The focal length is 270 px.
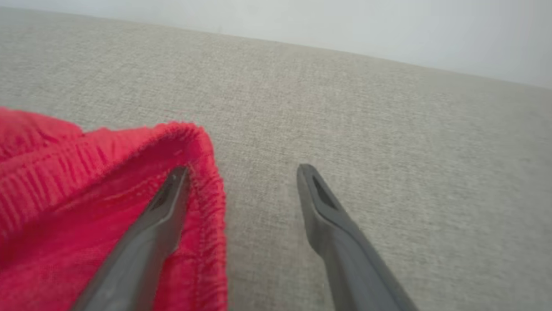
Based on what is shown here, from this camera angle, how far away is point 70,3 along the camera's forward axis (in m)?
0.39

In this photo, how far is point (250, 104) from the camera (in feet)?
0.54

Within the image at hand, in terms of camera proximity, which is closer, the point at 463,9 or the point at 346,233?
the point at 346,233

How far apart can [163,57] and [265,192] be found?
5.53 inches

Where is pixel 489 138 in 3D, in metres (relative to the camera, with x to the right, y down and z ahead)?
(0.125, -0.010, 0.168)

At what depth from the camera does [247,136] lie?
0.14 m

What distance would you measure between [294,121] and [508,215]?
110 mm

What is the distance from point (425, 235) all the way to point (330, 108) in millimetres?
87

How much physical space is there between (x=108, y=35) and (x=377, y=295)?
25.7 cm

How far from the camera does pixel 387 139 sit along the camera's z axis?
0.15 m

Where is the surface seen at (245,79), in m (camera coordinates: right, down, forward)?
(-0.020, -0.051, 0.184)

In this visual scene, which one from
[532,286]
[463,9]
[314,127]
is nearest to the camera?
[532,286]

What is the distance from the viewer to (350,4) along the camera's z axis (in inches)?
14.00

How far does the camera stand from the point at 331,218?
0.278 ft

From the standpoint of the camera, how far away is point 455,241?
0.12 meters

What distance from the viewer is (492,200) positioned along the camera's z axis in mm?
133

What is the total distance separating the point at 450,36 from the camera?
1.197 feet

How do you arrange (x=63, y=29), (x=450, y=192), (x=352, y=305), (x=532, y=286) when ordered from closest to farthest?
(x=352, y=305) → (x=532, y=286) → (x=450, y=192) → (x=63, y=29)

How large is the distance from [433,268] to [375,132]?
0.08 meters

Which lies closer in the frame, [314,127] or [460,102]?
[314,127]

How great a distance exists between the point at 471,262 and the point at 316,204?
0.07 m

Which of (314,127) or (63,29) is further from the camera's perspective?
(63,29)

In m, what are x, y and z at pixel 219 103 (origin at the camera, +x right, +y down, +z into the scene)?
(-0.034, -0.031, 0.161)
